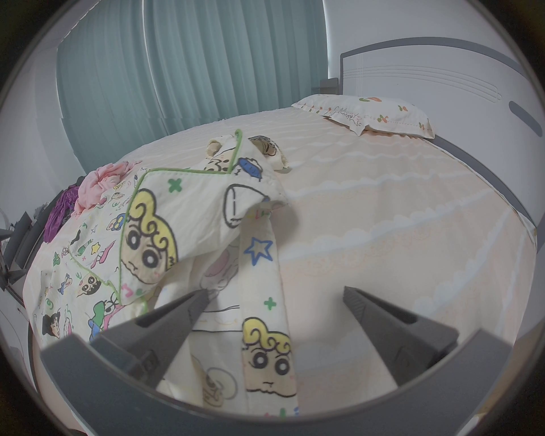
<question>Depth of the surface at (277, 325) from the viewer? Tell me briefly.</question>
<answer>The surface at (277, 325) lies at roughly 7.4 centimeters from the camera.</answer>
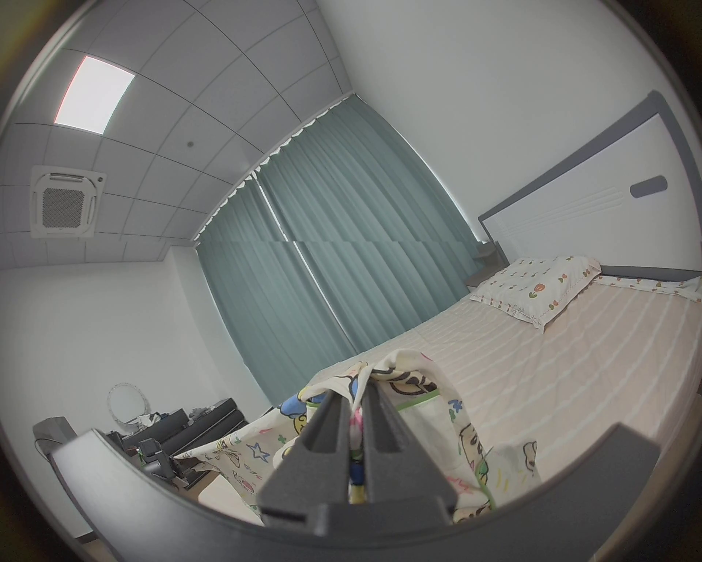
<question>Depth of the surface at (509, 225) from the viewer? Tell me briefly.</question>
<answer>The surface at (509, 225) lies at roughly 93.4 centimeters from the camera.</answer>
